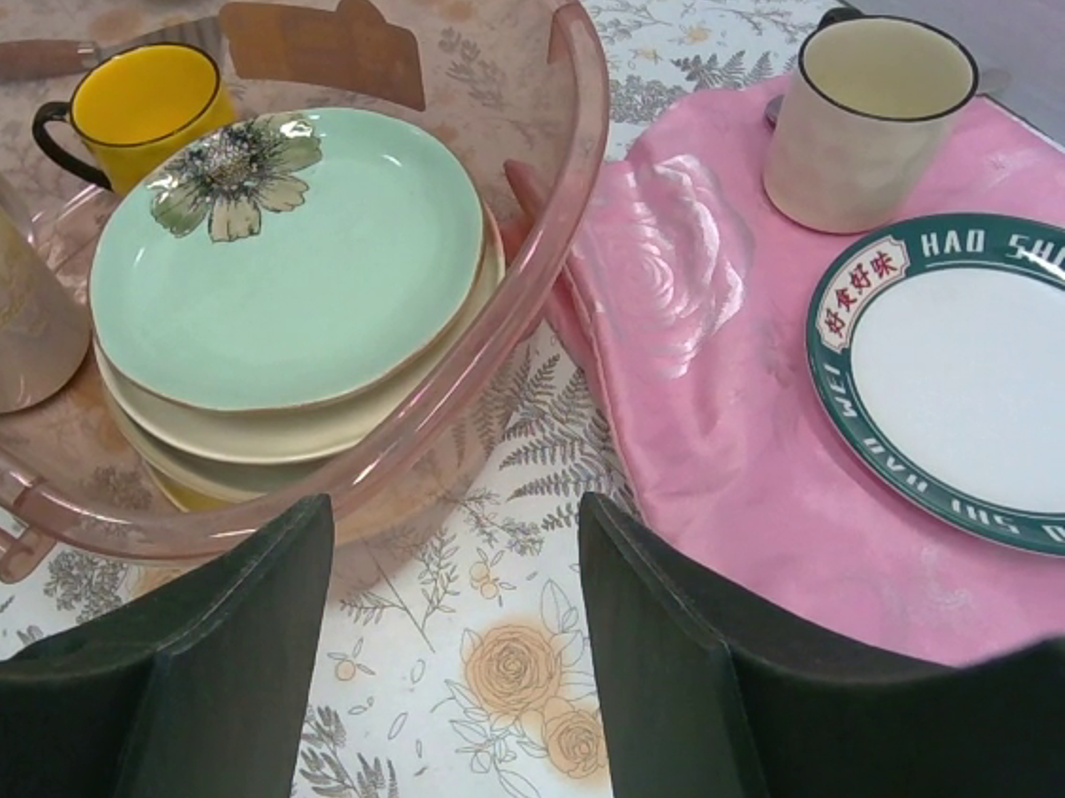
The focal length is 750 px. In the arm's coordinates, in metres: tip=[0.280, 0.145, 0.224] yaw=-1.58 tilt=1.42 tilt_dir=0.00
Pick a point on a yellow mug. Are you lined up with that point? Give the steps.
Yellow mug: at (154, 97)
Spot straight below the gripper: (490, 708)
Offset right in the image: about -0.191 m
Offset up in the image: about 0.327 m
Image right, in the arm's axes = (cos(yaw), sin(yaw)) = (cos(-1.58), sin(-1.58)) = (-0.009, -1.000)
Image up, in the arm's axes = (-sin(yaw), cos(yaw)) = (1.000, -0.009)
Move = offset right * image right + offset up * image up = -0.191 * (-0.009, -1.000) + 0.327 * (1.000, -0.009) = (0.329, 0.188) m
Target = tip + move = (0.280, 0.145) + (0.329, 0.188) = (0.609, 0.333) m
Distance to move = sqrt(0.329^2 + 0.188^2) = 0.379 m
Lined up (within 0.02 m)? 0.379 >= 0.02, so no
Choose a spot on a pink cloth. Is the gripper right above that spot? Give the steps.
Pink cloth: at (680, 303)
Spot straight below the gripper: (490, 708)
Offset right in the image: about 0.109 m
Offset up in the image: about 0.210 m
Image right, in the arm's axes = (cos(yaw), sin(yaw)) = (cos(-1.58), sin(-1.58)) = (-0.009, -1.000)
Image up, in the arm's axes = (-sin(yaw), cos(yaw)) = (1.000, -0.009)
Move = offset right * image right + offset up * image up = 0.109 * (-0.009, -1.000) + 0.210 * (1.000, -0.009) = (0.209, -0.111) m
Target = tip + move = (0.280, 0.145) + (0.209, -0.111) = (0.489, 0.034) m
Distance to move = sqrt(0.209^2 + (-0.111)^2) = 0.237 m
Lined up (within 0.02 m)? 0.237 >= 0.02, so no
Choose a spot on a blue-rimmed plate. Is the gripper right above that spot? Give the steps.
Blue-rimmed plate: at (937, 318)
Spot straight below the gripper: (490, 708)
Offset right in the image: about 0.244 m
Offset up in the image: about 0.192 m
Image right, in the arm's axes = (cos(yaw), sin(yaw)) = (cos(-1.58), sin(-1.58)) = (-0.009, -1.000)
Image up, in the arm's axes = (-sin(yaw), cos(yaw)) = (1.000, -0.009)
Move = offset right * image right + offset up * image up = 0.244 * (-0.009, -1.000) + 0.192 * (1.000, -0.009) = (0.190, -0.246) m
Target = tip + move = (0.280, 0.145) + (0.190, -0.246) = (0.470, -0.101) m
Distance to move = sqrt(0.190^2 + (-0.246)^2) = 0.311 m
Lined up (within 0.02 m)? 0.311 >= 0.02, so no
